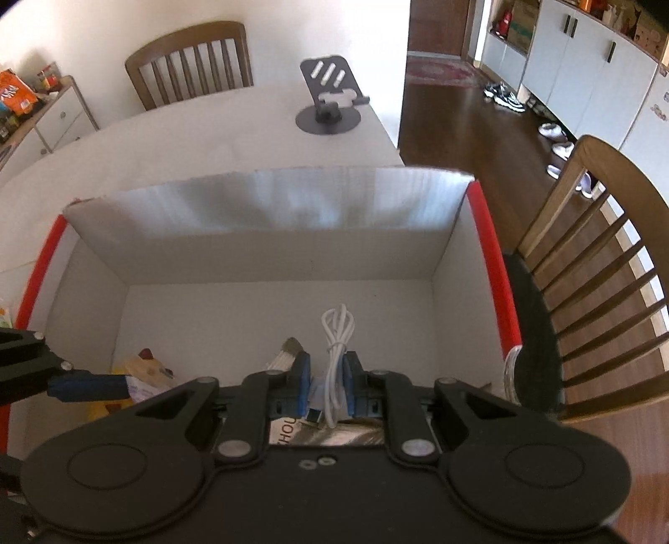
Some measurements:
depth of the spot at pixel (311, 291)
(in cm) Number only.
24.1
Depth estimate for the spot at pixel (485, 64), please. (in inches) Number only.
76.1
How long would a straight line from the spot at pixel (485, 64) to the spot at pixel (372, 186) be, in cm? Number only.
290.6
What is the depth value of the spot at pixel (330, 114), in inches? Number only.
14.0
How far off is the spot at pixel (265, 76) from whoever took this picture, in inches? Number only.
37.0
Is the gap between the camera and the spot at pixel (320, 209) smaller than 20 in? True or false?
True
